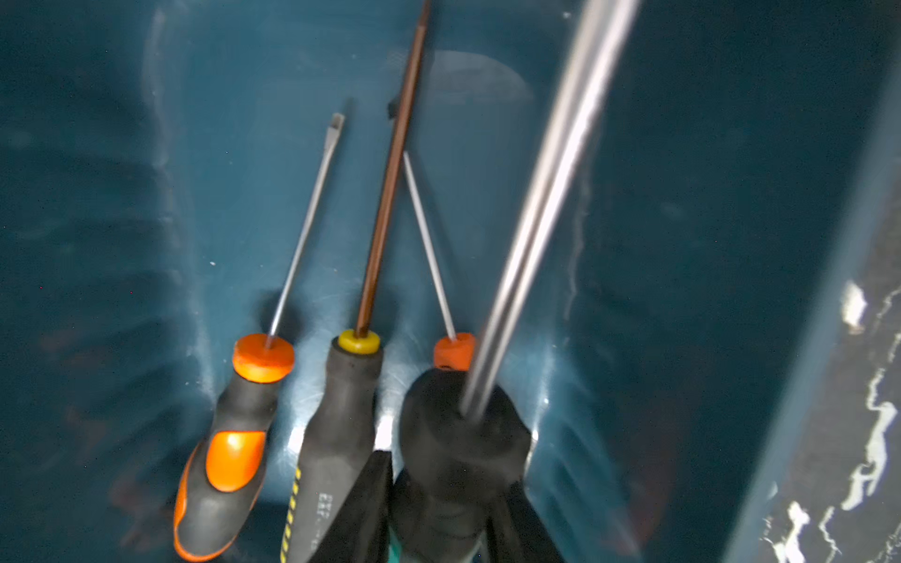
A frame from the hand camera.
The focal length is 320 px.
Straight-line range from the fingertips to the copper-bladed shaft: 11 centimeters.
